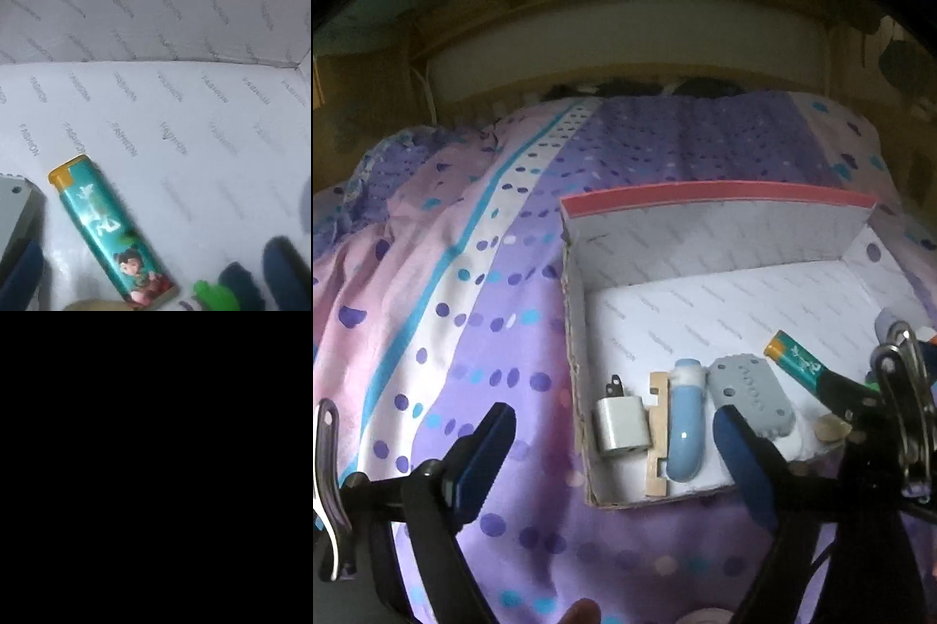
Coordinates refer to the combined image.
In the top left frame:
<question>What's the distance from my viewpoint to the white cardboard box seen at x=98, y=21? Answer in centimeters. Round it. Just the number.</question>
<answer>18</answer>
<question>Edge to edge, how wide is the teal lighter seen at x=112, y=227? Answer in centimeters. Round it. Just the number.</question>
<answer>2</answer>
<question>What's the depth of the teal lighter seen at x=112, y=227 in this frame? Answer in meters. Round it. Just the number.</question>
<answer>0.15</answer>
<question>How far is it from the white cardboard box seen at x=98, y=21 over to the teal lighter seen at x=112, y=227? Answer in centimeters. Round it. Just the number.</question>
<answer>11</answer>
